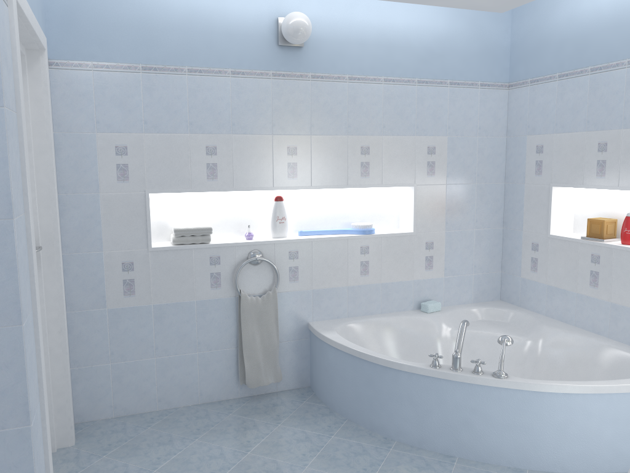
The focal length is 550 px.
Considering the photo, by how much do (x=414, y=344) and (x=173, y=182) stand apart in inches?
74.3

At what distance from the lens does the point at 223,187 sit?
10.8 feet

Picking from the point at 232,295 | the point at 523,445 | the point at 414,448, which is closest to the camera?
the point at 523,445

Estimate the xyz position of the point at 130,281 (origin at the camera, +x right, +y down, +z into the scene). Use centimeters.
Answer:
(-108, 26, 319)

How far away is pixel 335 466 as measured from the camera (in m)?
2.71

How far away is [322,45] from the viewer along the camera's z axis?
341 centimetres

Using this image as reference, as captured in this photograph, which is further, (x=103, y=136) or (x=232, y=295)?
(x=232, y=295)

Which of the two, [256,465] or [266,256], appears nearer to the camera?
[256,465]

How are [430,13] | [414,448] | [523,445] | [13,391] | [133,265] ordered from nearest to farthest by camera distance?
[13,391], [523,445], [414,448], [133,265], [430,13]

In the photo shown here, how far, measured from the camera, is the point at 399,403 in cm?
291

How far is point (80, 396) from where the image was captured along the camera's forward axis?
10.4 feet

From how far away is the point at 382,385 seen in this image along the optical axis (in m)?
2.97

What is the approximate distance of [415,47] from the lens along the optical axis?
11.9ft

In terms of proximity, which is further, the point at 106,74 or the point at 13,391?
the point at 106,74

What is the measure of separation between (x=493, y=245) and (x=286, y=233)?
1586mm

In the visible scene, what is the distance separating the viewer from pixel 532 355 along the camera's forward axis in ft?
11.3

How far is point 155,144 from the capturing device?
3138 mm

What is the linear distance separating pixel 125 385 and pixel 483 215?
269 centimetres

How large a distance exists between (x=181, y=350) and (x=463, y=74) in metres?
2.63

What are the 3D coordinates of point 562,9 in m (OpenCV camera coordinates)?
(1.56, -1.43, 3.43)

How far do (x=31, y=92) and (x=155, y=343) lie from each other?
154 cm

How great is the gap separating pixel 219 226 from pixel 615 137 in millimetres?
2423

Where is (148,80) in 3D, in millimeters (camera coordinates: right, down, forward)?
(-941, -881, 3083)
